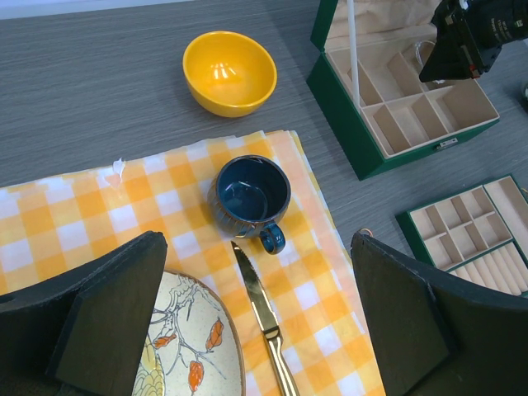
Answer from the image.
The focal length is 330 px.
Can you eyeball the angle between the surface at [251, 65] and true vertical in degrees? 29
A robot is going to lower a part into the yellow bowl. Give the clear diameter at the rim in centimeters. 10.2
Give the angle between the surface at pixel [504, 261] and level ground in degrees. 1
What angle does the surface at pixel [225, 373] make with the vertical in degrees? 73
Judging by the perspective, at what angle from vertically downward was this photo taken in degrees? 25
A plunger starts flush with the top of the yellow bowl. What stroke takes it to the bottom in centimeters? 4.7
